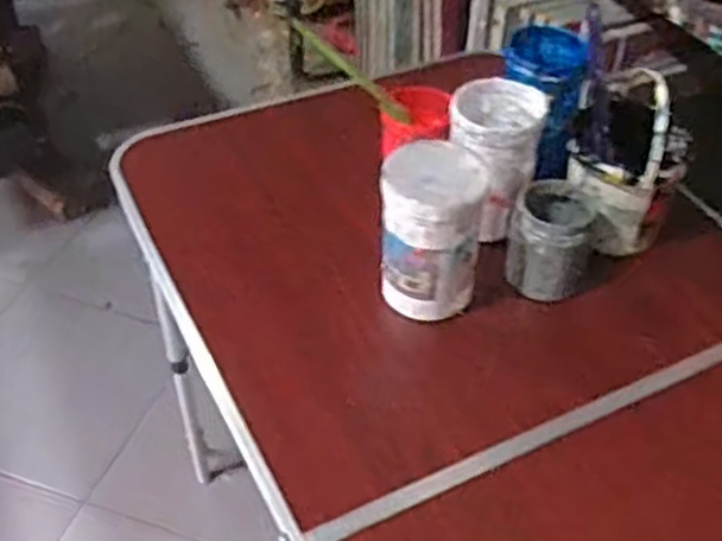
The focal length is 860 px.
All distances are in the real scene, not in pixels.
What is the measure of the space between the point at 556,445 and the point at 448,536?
0.410 ft

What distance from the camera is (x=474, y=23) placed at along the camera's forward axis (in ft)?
5.191

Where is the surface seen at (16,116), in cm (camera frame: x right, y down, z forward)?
(-79.3, -35.4, 203.0)

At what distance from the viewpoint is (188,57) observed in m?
2.569

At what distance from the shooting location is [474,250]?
0.802 metres

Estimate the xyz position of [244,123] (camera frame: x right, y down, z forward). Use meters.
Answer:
(-0.144, -0.181, 1.073)

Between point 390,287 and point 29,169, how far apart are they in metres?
1.552

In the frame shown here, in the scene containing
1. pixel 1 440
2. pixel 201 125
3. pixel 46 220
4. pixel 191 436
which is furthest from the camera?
pixel 46 220

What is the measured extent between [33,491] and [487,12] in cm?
116.2

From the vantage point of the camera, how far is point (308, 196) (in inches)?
40.03

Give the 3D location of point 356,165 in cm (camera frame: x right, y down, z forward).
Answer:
(-0.5, -12.8, 105.6)

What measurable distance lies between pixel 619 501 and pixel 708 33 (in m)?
0.732

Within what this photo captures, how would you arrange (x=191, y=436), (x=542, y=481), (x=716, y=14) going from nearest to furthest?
(x=542, y=481) → (x=716, y=14) → (x=191, y=436)

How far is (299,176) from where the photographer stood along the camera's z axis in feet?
3.391

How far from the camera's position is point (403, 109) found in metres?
0.969

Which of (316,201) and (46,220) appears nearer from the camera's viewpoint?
(316,201)

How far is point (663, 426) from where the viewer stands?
0.746 meters

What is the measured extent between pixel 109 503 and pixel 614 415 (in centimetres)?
96.9

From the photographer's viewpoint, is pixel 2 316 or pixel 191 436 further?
pixel 2 316

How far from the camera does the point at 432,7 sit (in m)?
1.679

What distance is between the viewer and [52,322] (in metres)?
1.687

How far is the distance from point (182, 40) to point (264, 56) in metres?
0.413

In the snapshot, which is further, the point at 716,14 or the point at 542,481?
the point at 716,14
